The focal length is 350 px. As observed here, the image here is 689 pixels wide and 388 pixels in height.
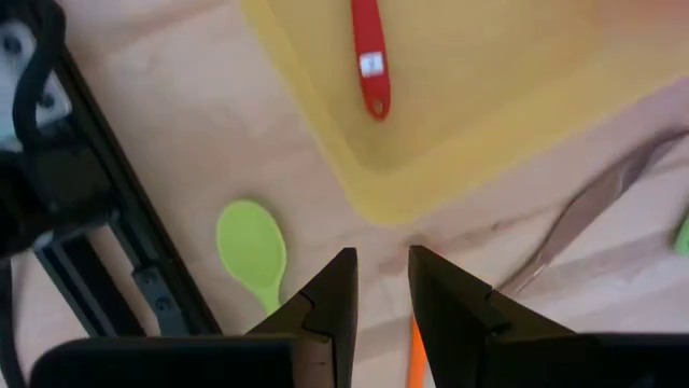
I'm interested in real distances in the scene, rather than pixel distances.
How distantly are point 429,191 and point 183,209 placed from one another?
0.166 m

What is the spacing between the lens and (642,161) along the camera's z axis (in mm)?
215

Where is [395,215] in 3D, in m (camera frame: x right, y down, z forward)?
(0.032, 0.011, 0.234)

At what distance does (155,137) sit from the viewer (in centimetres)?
22.4

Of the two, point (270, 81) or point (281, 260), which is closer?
point (270, 81)

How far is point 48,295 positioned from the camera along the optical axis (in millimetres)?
250

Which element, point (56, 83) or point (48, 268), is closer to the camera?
point (56, 83)

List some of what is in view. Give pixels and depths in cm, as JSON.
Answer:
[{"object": "green spoon", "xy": [251, 246], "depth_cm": 23.9}]

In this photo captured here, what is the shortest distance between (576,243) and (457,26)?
6.45 inches

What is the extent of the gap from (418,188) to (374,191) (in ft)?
0.095

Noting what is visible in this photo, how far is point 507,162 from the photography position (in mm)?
221

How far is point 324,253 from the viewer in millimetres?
244

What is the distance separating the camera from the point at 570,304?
0.819 ft

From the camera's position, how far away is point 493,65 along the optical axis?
0.672 ft

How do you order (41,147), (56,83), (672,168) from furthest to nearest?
(672,168) → (56,83) → (41,147)

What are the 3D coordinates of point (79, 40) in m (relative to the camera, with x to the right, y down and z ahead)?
(-0.162, -0.095, 0.208)

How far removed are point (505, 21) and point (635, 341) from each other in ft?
0.684

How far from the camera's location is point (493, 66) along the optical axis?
0.672ft
